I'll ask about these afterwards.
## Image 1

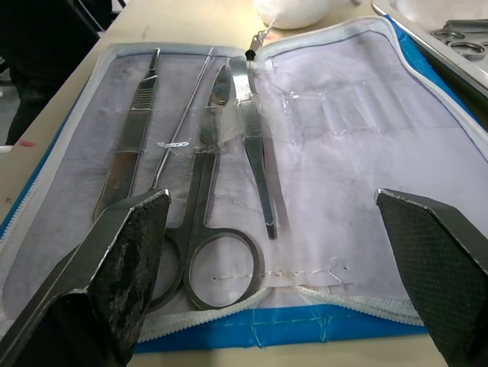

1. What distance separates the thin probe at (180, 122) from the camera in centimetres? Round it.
13 centimeters
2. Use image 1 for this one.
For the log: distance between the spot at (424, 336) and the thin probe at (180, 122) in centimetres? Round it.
12 centimeters
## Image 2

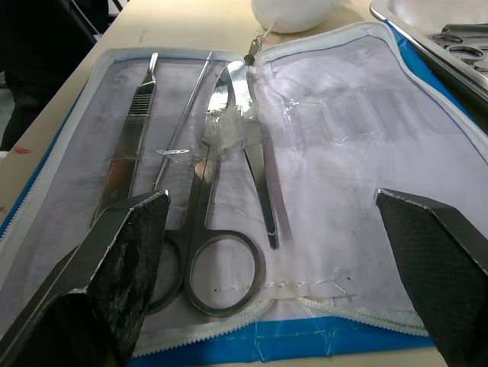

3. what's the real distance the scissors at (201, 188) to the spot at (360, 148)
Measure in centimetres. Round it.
6 centimeters
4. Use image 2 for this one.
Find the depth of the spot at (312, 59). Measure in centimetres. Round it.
16 centimeters
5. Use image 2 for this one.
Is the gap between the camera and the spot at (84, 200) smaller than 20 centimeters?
yes
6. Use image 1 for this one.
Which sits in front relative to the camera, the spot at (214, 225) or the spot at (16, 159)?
the spot at (214, 225)
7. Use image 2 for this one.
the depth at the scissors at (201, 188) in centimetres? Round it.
11 centimeters
